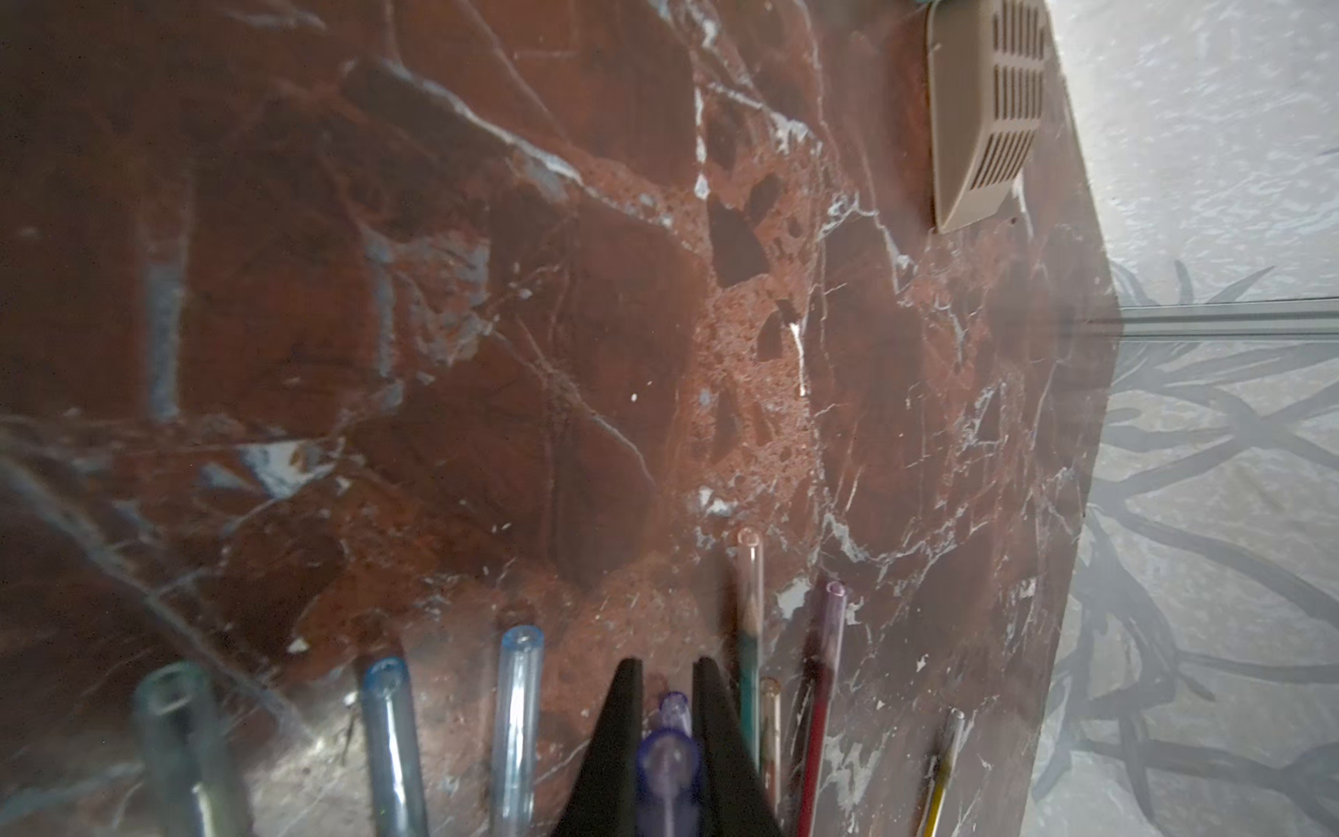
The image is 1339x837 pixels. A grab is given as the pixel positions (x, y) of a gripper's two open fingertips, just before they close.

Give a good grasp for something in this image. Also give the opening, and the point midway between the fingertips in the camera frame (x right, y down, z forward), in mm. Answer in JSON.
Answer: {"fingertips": [[693, 684], [785, 621]], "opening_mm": 49, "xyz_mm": [29, 80, 172]}

